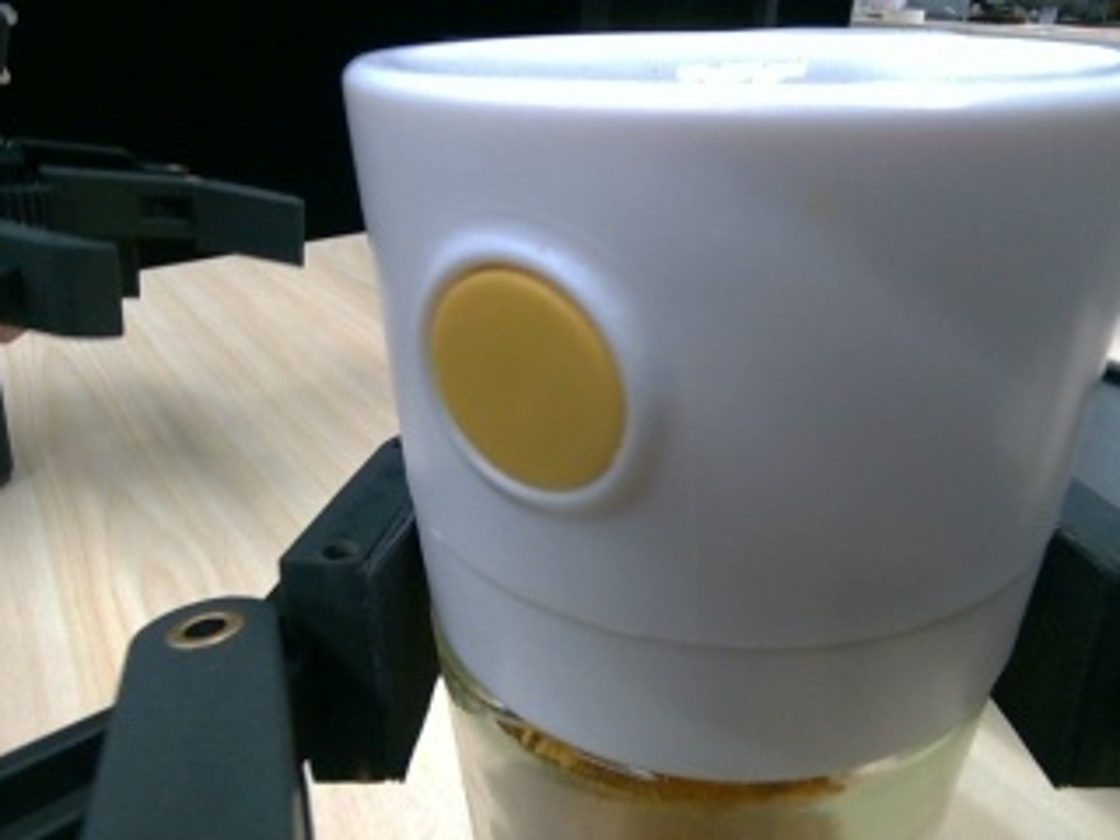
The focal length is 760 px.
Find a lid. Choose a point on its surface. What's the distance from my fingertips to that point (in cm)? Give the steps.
Where the fingertips would meet: pixel (685, 464), depth ≈ 11.2 cm
Lid: pixel (761, 351), depth ≈ 4.9 cm
Forward = object depth - fingertip depth = 4.9 - 11.2 = -6.3 cm
Right of the fingertips ≈ 0.0 cm
Down from the fingertips ≈ -1.1 cm
Distance = √(forward² + right² + down²) = √((-6.3)² + 0.0² + (-1.1)²) = 6.4 cm
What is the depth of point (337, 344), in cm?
41.2
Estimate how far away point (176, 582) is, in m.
0.249
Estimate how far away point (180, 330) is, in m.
0.415
